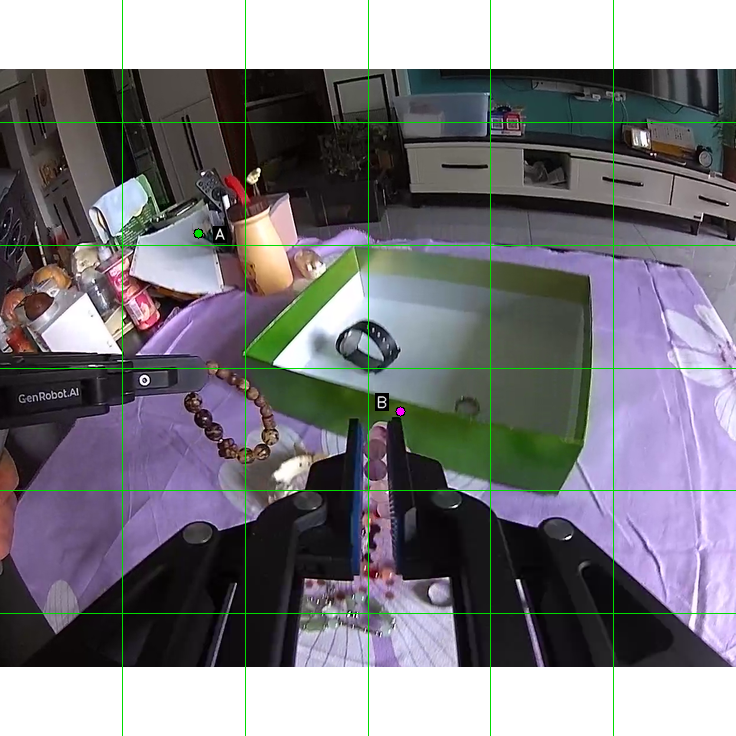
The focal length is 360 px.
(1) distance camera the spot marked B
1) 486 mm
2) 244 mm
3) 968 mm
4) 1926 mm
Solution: 2)
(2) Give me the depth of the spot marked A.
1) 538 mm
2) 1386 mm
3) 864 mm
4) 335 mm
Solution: 1)
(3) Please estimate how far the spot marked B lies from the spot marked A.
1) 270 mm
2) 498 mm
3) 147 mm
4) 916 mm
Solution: 2)
